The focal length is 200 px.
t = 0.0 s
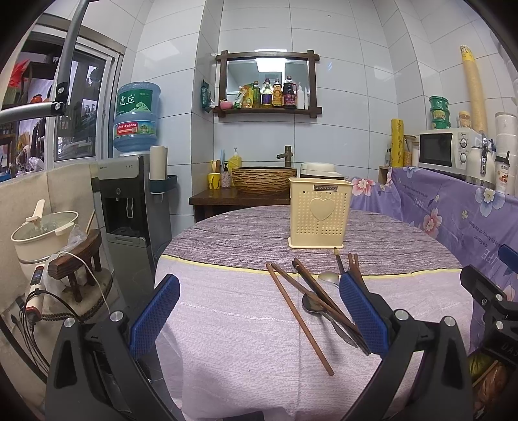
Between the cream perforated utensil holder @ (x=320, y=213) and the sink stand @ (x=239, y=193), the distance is 727 millimeters.
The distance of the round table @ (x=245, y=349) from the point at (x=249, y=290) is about 116 millimeters.
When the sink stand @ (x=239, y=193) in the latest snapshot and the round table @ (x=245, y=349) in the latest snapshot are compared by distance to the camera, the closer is the round table.
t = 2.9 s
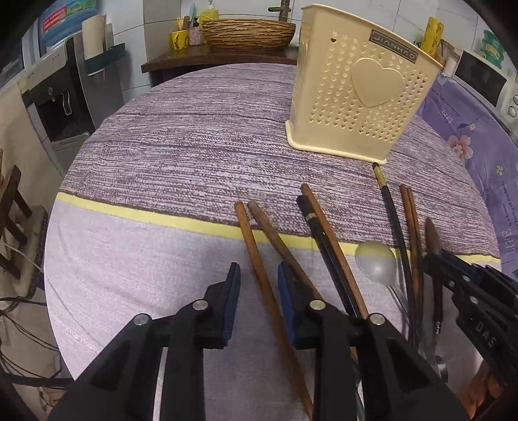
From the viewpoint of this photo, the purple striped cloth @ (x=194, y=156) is 185 millimeters away.
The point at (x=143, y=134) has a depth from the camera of 197 millimeters.
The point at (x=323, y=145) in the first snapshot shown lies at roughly 1321 millimeters from the camera.
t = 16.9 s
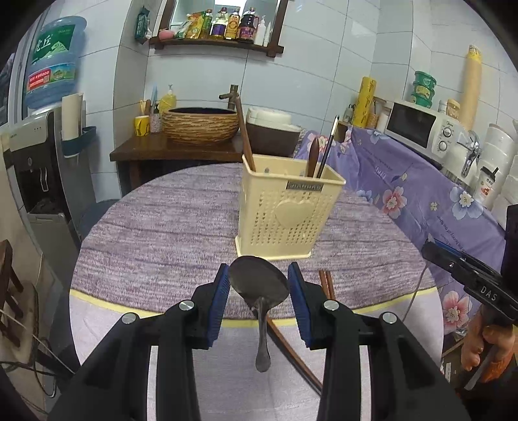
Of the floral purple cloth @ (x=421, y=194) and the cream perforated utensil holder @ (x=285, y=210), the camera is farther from the floral purple cloth.
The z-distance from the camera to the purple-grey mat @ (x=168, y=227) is 345 millimeters.
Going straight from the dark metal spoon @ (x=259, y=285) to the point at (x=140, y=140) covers 967 millimeters.
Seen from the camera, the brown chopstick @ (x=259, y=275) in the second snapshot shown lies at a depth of 125 millimeters.
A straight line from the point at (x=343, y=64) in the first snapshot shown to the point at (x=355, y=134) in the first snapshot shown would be 595 millimeters long.
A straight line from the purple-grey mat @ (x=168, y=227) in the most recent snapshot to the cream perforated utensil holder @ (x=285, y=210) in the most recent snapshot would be 221 millimeters long.
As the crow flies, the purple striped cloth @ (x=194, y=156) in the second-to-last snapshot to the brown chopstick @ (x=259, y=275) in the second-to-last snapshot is 133 millimeters.
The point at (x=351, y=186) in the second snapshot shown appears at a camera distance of 181 millimeters.
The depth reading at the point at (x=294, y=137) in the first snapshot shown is 1320 millimeters.
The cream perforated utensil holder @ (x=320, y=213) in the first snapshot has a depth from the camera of 417 millimeters.
